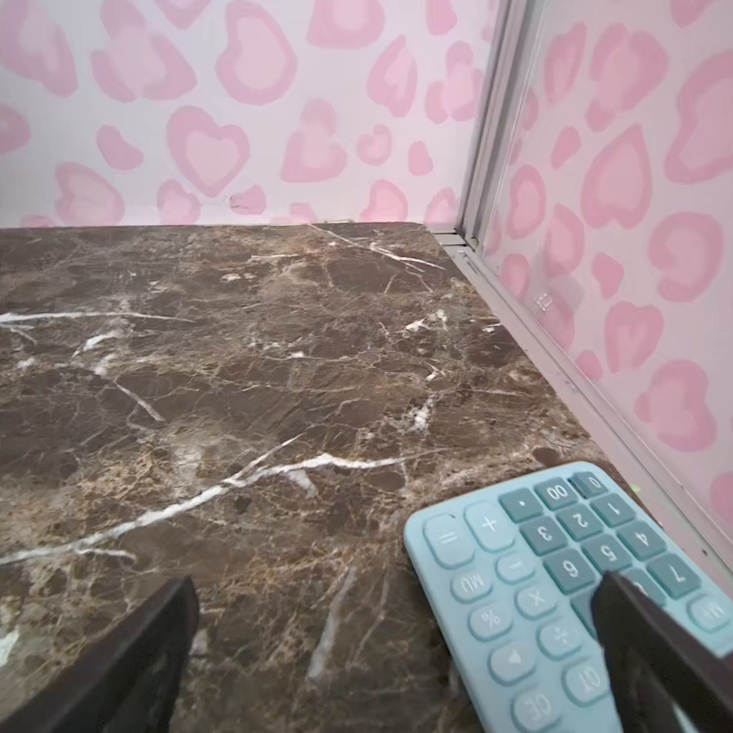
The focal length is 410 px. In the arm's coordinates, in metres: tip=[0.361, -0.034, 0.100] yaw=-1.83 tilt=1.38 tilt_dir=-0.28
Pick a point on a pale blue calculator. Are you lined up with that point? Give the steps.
Pale blue calculator: pixel (514, 551)
Going straight down, the gripper lands at: (371, 725)
Error right in the image ~ 0.060 m
Error up in the image ~ 0.055 m
Image right, in the arm's axes = (cos(yaw), sin(yaw)) = (cos(-1.83), sin(-1.83)) = (-0.256, -0.967)
Image up, in the arm's axes = (-sin(yaw), cos(yaw)) = (0.967, -0.256)
Move = error right * image right + error up * image up = 0.060 * (-0.256, -0.967) + 0.055 * (0.967, -0.256) = (0.038, -0.072) m
Goal = tip + move = (0.361, -0.034) + (0.038, -0.072) = (0.399, -0.106) m
Distance to move = sqrt(0.038**2 + (-0.072)**2) = 0.081 m
Lined up (within 0.02 m)? 0.081 >= 0.02, so no
